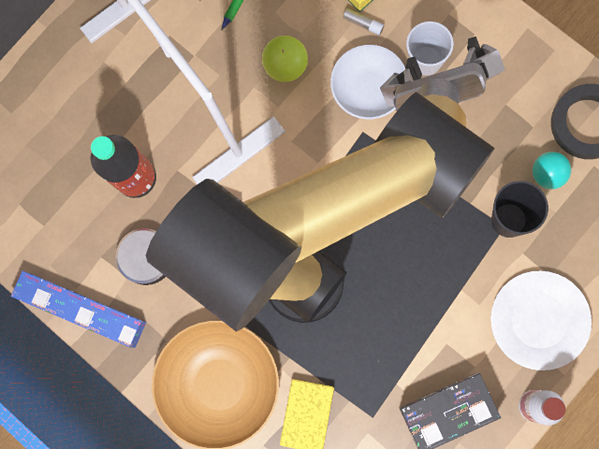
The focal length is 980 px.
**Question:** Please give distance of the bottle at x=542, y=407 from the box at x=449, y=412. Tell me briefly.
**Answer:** The distance of the bottle at x=542, y=407 from the box at x=449, y=412 is about 0.14 metres.

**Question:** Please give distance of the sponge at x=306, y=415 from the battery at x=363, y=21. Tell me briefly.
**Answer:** The distance of the sponge at x=306, y=415 from the battery at x=363, y=21 is about 0.62 metres.

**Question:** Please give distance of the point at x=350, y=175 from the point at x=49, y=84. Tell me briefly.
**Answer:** The distance of the point at x=350, y=175 from the point at x=49, y=84 is about 0.83 metres.

